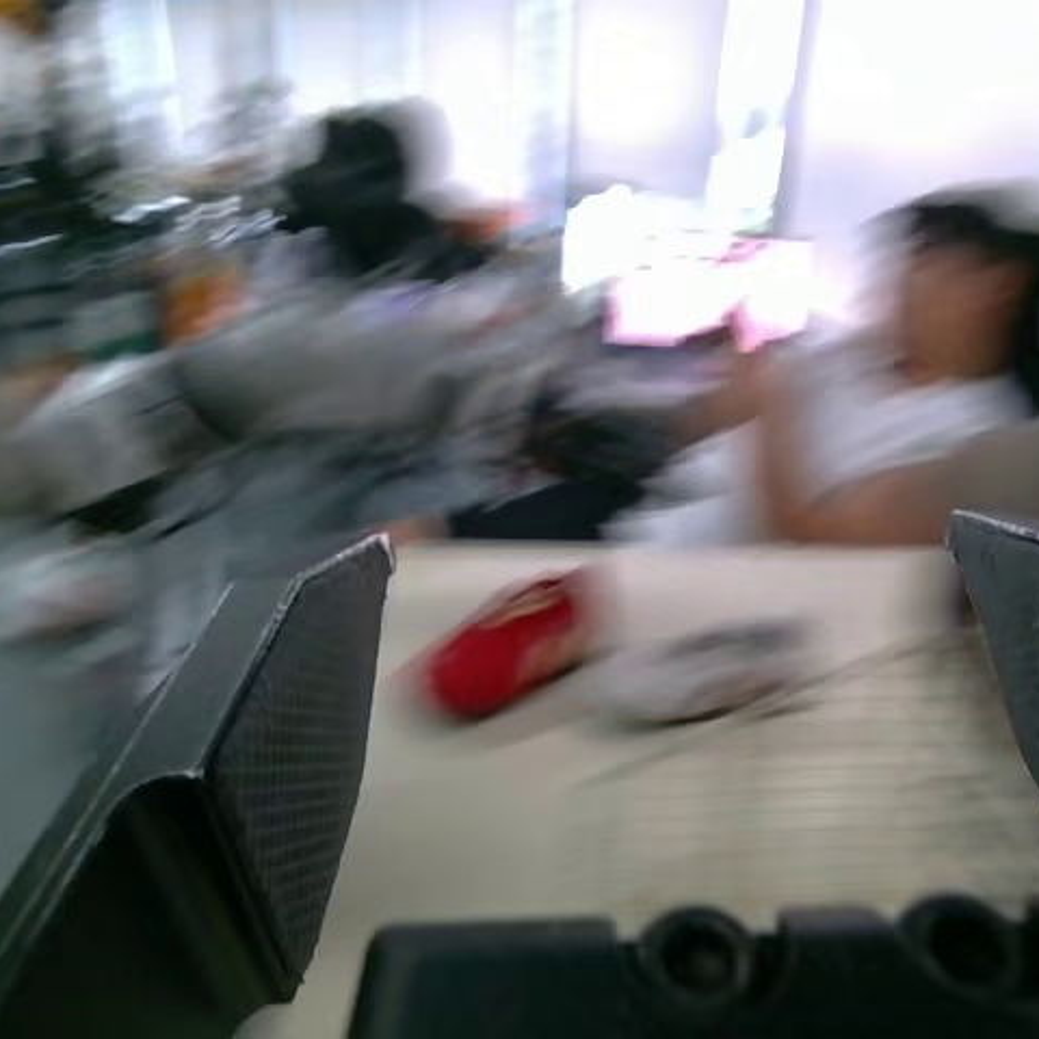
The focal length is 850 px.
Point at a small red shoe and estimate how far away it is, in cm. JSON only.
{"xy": [527, 637], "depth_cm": 57.0}
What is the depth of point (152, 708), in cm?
6.4
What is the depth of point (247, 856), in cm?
6.4
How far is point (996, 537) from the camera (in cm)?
9.5
